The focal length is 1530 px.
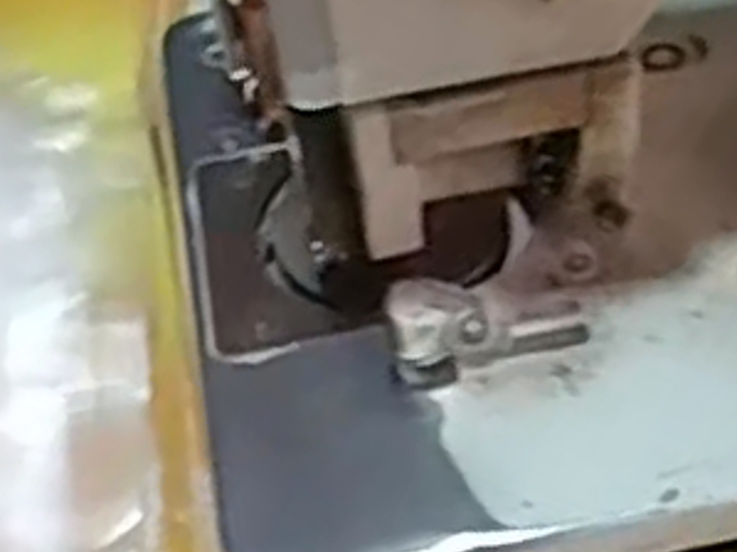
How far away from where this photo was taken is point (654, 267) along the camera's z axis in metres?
0.420

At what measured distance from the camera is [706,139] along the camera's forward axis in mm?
446

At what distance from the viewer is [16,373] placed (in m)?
0.417

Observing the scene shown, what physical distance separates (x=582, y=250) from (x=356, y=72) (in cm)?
11.0

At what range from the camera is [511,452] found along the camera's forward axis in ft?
1.255

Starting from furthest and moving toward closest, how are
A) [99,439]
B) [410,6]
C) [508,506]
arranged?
1. [99,439]
2. [508,506]
3. [410,6]

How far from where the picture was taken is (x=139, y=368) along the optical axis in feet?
1.408

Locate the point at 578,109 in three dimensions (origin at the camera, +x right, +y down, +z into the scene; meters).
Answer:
(0.051, -0.041, 0.374)

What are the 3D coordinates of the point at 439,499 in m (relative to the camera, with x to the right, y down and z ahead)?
(0.018, 0.055, 0.377)

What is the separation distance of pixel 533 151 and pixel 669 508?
0.337 ft

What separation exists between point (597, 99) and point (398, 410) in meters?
0.094

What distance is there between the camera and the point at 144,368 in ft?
1.409

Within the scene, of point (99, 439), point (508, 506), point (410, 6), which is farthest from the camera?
point (99, 439)

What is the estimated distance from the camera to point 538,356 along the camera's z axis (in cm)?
40.1

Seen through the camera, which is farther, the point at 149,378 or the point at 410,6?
the point at 149,378

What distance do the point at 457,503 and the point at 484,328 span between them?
52 millimetres

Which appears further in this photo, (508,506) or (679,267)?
(679,267)

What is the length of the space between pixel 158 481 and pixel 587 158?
141 mm

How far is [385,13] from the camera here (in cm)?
33.2

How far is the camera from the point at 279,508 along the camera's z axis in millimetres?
379

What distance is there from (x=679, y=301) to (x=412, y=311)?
72 mm

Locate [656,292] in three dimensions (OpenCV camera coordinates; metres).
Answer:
(0.079, 0.004, 0.414)

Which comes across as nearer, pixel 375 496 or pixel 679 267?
pixel 375 496
